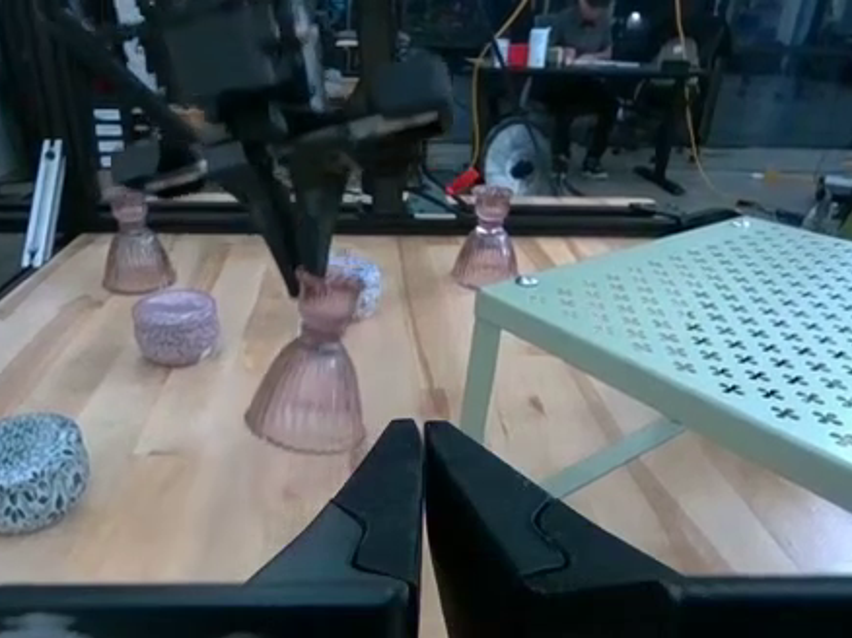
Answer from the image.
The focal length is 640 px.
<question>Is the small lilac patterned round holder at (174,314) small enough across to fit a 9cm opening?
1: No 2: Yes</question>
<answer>2</answer>
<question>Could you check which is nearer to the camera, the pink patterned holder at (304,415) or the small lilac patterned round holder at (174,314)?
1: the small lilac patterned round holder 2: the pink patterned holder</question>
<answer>2</answer>
